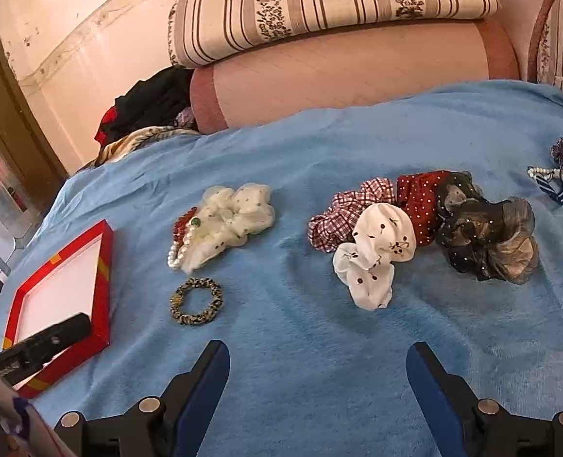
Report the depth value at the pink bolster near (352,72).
The z-distance from the camera to the pink bolster near (352,72) is 56.6 centimeters.
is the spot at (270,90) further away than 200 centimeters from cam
no
